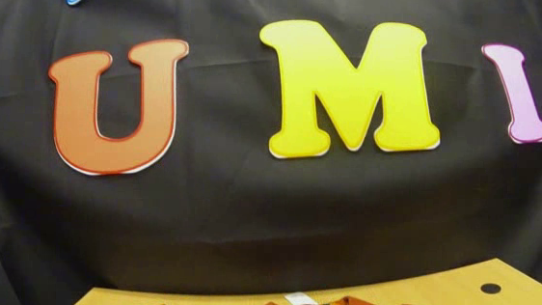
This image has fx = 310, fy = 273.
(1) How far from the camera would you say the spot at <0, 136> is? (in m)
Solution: about 0.479 m
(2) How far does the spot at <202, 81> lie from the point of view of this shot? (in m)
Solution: about 0.483 m
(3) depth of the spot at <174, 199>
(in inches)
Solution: about 20.7 in
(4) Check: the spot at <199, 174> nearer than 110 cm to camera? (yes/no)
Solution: yes
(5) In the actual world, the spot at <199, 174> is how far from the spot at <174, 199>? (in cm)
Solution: about 7.1 cm
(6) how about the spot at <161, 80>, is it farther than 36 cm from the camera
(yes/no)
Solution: yes
